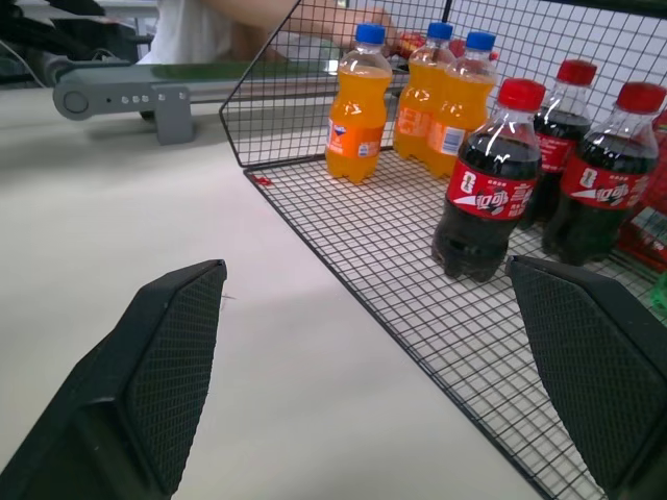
Report the depth value at pixel column 354, row 311. Answer: 30.7 cm
Report the depth value at the cola bottles at column 491, row 192. Answer: 32.4 cm
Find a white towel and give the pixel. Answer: not in view
